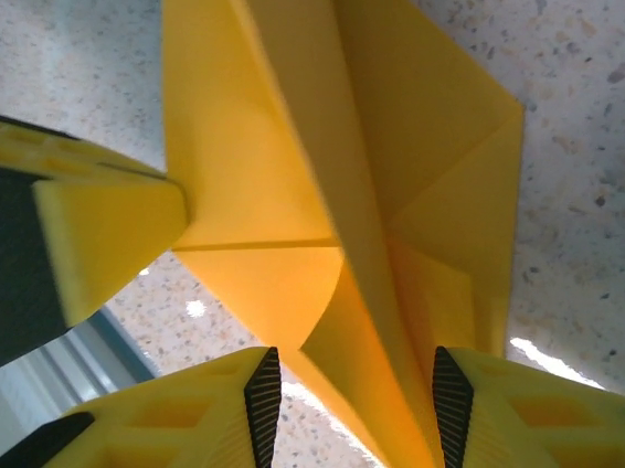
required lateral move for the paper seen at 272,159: left
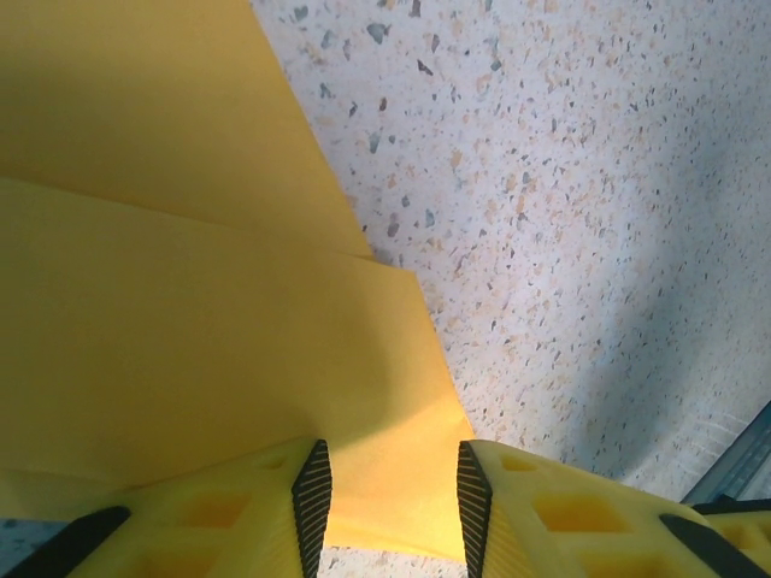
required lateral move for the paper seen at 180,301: left
